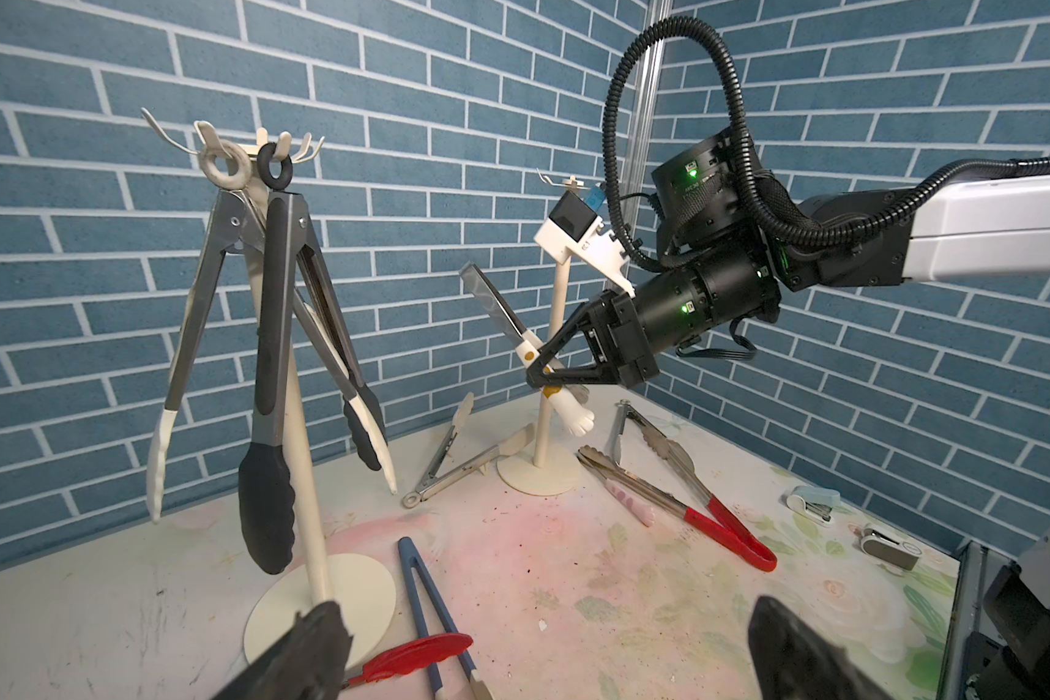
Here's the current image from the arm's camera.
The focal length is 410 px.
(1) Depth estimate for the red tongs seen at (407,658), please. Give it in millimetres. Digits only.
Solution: 376
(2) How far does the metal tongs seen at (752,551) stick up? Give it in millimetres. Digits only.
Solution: 17
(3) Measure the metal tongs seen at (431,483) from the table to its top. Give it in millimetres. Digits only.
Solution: 24
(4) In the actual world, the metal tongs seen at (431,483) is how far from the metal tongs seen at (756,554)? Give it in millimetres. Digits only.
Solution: 451
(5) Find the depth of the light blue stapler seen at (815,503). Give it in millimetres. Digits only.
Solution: 654
